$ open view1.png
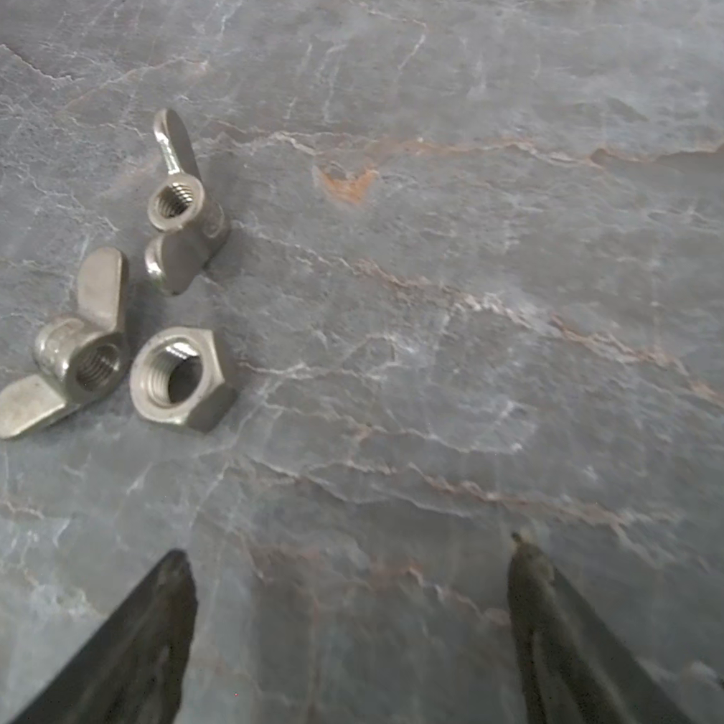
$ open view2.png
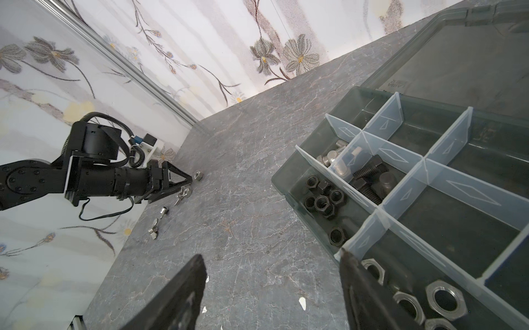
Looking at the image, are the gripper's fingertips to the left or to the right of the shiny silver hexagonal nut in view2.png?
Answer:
Left
